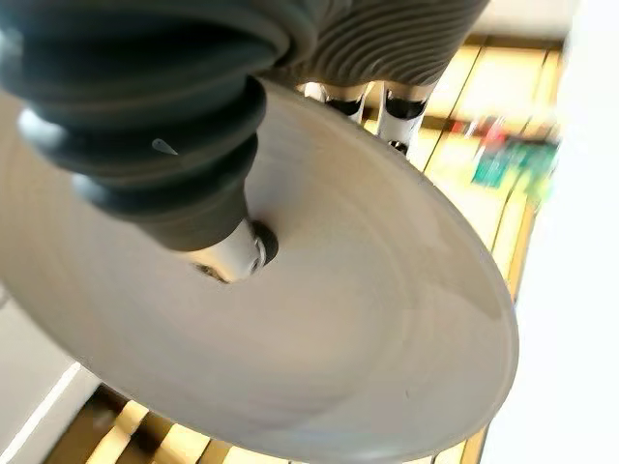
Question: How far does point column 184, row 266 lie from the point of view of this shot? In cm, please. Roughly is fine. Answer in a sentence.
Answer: Looking through the camera, point column 184, row 266 is about 16 cm away.

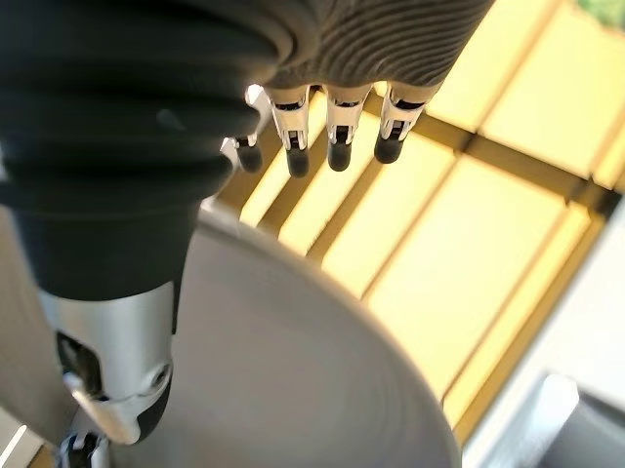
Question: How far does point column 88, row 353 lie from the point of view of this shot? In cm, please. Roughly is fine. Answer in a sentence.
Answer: Looking through the camera, point column 88, row 353 is about 7 cm away.

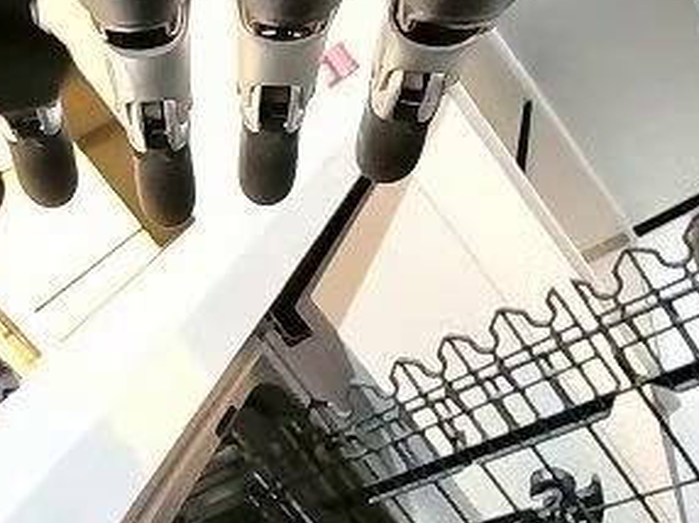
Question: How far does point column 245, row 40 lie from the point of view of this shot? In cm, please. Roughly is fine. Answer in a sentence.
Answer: Looking through the camera, point column 245, row 40 is about 16 cm away.

